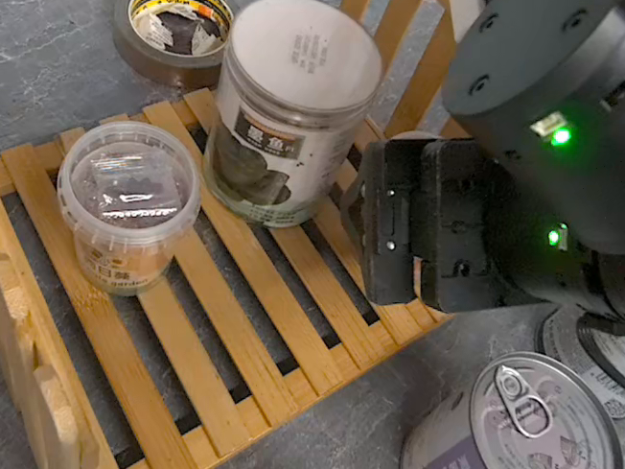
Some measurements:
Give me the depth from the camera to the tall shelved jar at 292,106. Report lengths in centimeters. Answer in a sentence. The tall shelved jar at 292,106 has a depth from the camera of 31.5 centimetres.
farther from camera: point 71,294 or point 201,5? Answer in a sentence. Comparing point 71,294 with point 201,5, the object at greater depth is point 201,5.
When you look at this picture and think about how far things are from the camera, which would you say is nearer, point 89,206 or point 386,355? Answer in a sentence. Comparing how far point 89,206 and point 386,355 are from the camera, the nearer is point 89,206.
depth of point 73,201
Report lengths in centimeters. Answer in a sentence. Looking through the camera, point 73,201 is about 28.9 centimetres away.
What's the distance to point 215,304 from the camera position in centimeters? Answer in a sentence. The estimated depth of point 215,304 from the camera is 36.1 centimetres.
